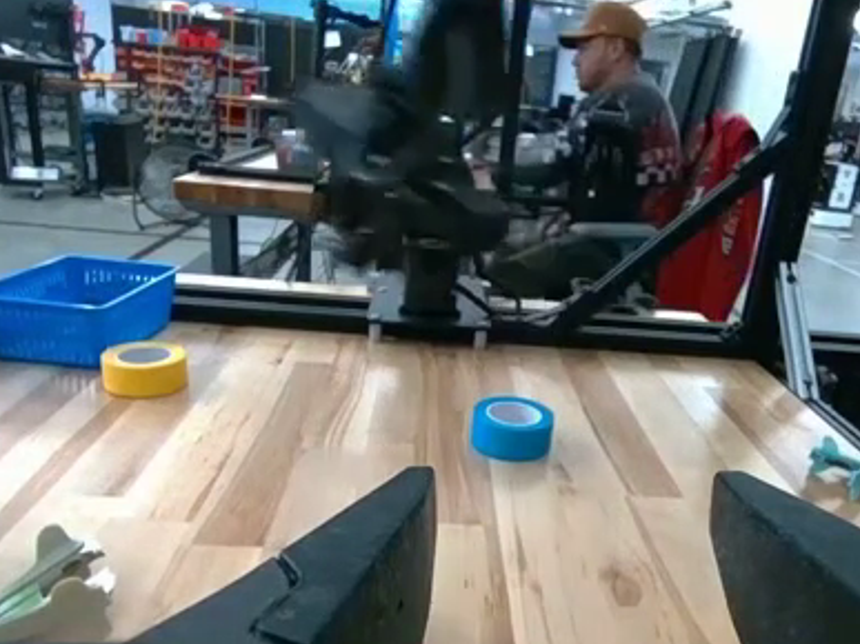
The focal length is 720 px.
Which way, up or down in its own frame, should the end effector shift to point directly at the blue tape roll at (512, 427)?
down

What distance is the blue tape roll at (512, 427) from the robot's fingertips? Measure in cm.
~41.6 centimetres

